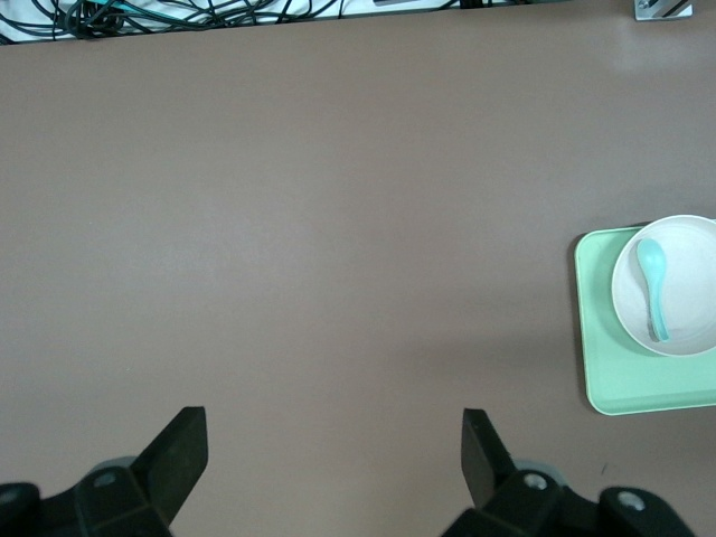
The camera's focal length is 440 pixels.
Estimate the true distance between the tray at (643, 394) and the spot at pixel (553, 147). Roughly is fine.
15 inches
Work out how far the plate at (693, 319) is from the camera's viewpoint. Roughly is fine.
24 inches
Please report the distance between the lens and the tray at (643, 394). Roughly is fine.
24 inches
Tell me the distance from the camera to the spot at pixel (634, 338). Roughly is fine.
24 inches
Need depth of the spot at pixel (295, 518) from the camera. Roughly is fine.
25 inches
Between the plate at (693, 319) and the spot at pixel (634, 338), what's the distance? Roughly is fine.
4 inches
